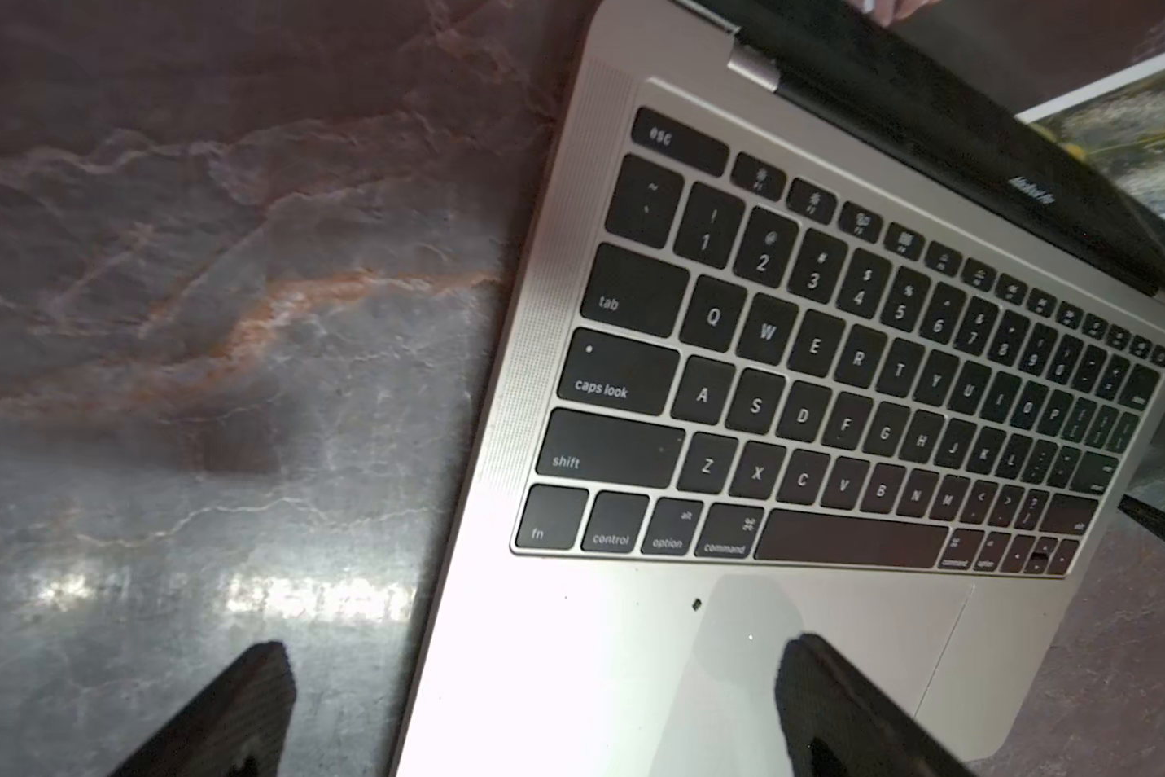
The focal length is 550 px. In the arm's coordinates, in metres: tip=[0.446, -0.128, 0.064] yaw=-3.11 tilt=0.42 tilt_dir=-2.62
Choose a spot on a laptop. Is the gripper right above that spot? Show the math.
Laptop: at (853, 329)
Where the gripper would land: (474, 534)
Offset right in the image ≈ 0.114 m
Offset up in the image ≈ 0.037 m
Image right, in the arm's axes = (cos(yaw), sin(yaw)) = (cos(-3.11), sin(-3.11)) = (-1.000, -0.032)
Image up, in the arm's axes = (-sin(yaw), cos(yaw)) = (0.032, -1.000)
Move = offset right × image right + offset up × image up = 0.114 × (-1.000, -0.032) + 0.037 × (0.032, -1.000) = (-0.113, -0.041) m
New position = tip + move = (0.446, -0.128) + (-0.113, -0.041) = (0.333, -0.169) m
Distance to move = √((-0.113)² + (-0.041)²) = 0.120 m
Lined up (within 0.02 m)? 0.120 ≥ 0.02, so no
